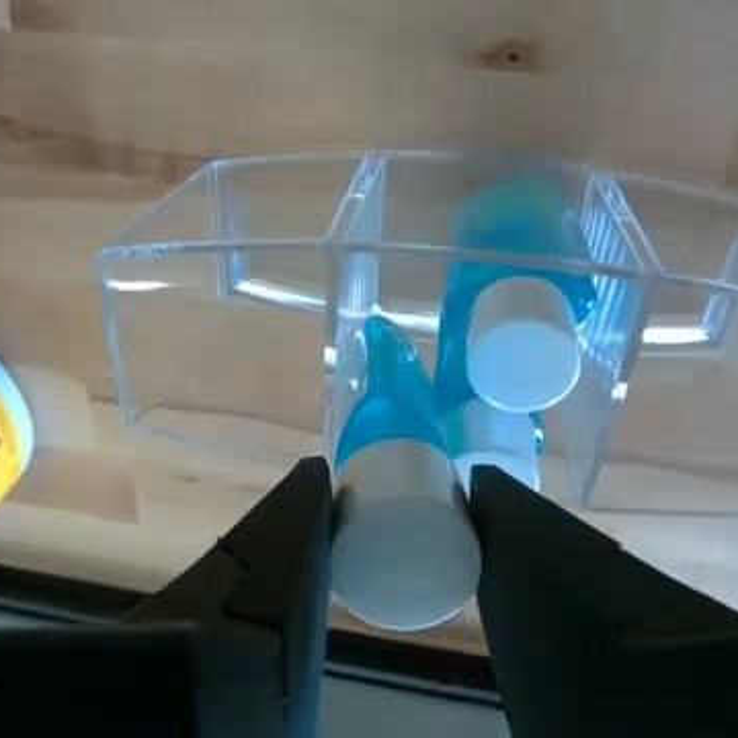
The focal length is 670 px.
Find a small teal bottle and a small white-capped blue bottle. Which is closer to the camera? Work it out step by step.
Small teal bottle: pixel (406, 556), depth ≈ 9.2 cm
Small white-capped blue bottle: pixel (517, 308), depth ≈ 16.4 cm
Depths: 9.2 < 16.4
Answer: small teal bottle
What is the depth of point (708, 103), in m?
0.182
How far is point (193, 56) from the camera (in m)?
0.200
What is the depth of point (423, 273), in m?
0.226
